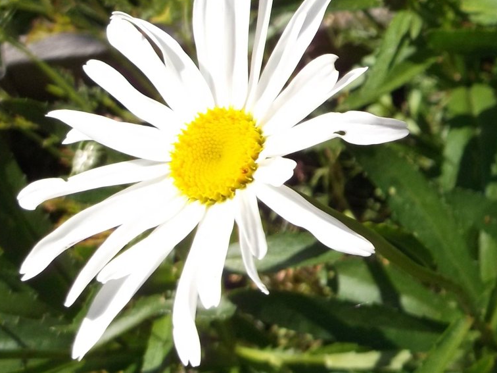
Which has the larger depth value, the green leaf seen at (x=339, y=320) or the flower disc florets seen at (x=216, y=154)?
Farther: the green leaf

the flower disc florets seen at (x=216, y=154) how wide
Best guess: 2 centimeters.

distance camera the daisy flower head seen at (x=202, y=151)
Roughly 19 centimeters from the viewpoint.

